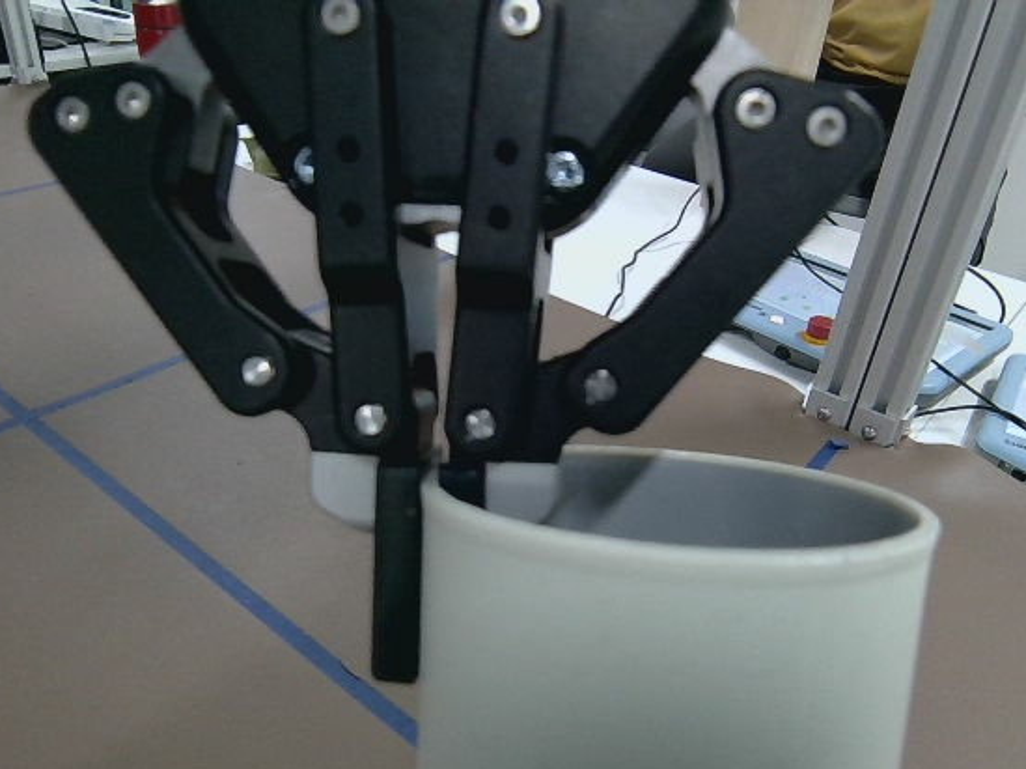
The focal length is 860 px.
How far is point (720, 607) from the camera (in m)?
0.11
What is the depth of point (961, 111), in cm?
47.7
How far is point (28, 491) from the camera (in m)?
0.49
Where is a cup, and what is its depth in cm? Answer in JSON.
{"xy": [666, 667], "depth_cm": 11.5}
